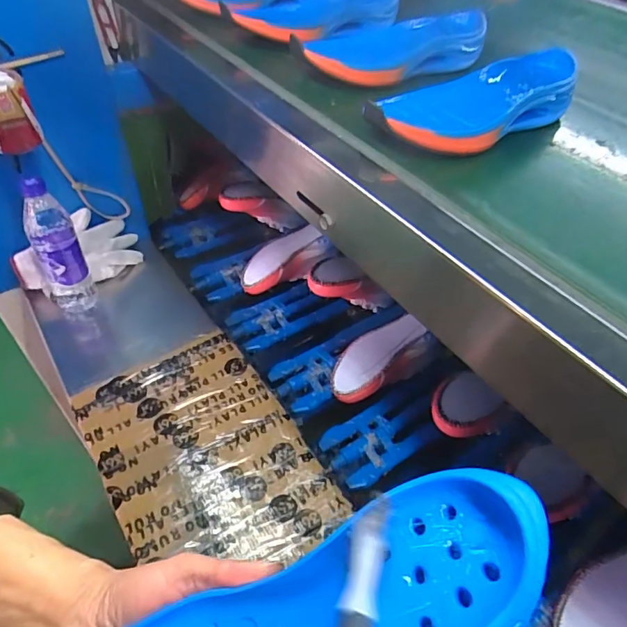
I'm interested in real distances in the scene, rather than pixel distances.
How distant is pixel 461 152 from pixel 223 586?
38.7 centimetres

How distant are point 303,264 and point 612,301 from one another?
2.021 feet

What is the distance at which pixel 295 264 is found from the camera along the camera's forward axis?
2.929ft

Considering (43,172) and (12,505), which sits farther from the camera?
(43,172)

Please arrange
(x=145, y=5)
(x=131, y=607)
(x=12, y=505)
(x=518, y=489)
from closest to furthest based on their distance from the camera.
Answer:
1. (x=518, y=489)
2. (x=131, y=607)
3. (x=12, y=505)
4. (x=145, y=5)

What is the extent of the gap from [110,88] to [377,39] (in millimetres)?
434

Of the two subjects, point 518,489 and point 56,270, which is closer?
point 518,489

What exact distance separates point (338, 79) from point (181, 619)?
1.650 ft

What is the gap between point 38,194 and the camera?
673 millimetres

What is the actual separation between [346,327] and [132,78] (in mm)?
514

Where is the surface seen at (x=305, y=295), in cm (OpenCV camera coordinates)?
(-1.4, -3.3, 88.7)

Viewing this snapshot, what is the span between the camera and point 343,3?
0.627 m

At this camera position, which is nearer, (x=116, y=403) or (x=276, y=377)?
(x=116, y=403)

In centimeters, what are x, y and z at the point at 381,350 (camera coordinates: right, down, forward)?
(10.2, 5.6, 73.8)

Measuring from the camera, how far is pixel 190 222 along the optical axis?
101.3cm

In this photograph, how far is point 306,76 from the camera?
1.814ft

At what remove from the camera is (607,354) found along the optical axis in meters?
0.285

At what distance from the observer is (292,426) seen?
675 mm

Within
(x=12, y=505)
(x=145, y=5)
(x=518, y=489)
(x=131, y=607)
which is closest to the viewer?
(x=518, y=489)

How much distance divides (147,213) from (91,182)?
0.112 meters

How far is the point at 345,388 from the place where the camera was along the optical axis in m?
0.728

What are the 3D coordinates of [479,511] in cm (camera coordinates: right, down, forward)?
(8.0, 9.5, 23.5)

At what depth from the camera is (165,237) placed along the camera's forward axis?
0.993 m
